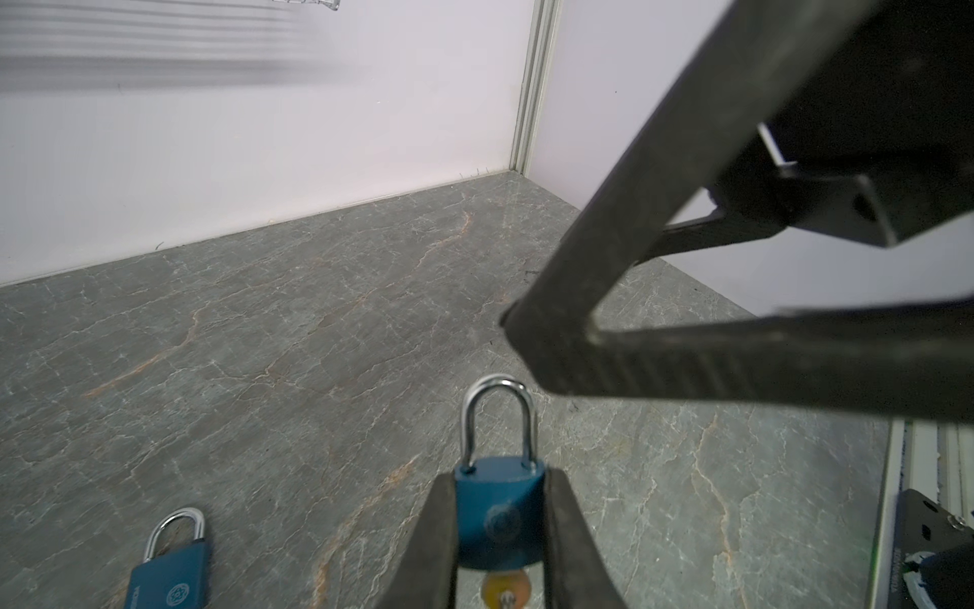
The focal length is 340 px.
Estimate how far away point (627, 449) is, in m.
0.326
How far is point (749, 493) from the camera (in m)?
0.313
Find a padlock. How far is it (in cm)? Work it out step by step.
Pixel: (498, 483)
Endpoints: (454, 472), (544, 472)
Size in the image = 544 - 454 = 90 px
Physical size: about 2.4 cm
Distance from the camera = focal length * physical size / size in the image = 340 * 2.4 / 90 = 9.1 cm
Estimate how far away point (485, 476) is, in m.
0.090
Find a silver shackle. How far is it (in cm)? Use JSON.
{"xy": [529, 462], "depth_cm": 9.3}
